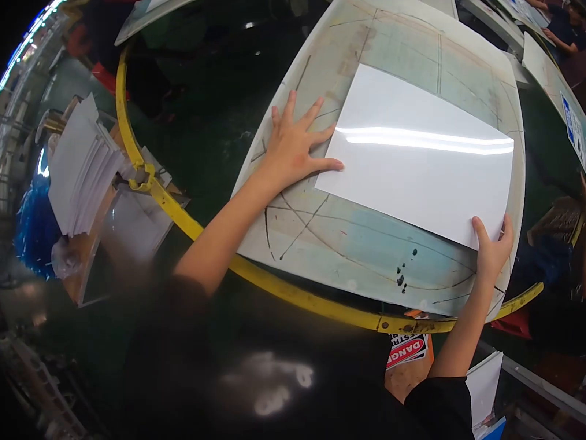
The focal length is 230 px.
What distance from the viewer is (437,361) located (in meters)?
0.283

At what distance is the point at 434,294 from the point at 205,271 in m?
0.372

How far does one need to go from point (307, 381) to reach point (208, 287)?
7.04 inches

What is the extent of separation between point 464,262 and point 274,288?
0.394 meters

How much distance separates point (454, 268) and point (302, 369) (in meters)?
0.313

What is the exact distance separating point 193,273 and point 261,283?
22.4cm

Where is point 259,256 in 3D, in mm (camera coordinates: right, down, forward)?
(-53, 56, 351)

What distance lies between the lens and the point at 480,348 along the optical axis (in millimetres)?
461

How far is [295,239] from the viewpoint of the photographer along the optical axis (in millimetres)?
345

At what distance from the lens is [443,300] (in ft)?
1.050

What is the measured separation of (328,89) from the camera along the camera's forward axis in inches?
13.86

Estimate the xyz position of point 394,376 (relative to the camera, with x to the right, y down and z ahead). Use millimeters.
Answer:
(600, 967, 1033)

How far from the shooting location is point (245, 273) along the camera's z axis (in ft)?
1.588

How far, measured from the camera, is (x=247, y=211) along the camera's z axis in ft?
0.960

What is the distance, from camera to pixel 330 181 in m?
0.346

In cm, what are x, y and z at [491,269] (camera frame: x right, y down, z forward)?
(31.8, 8.0, 24.9)

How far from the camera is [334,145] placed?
34.2 centimetres
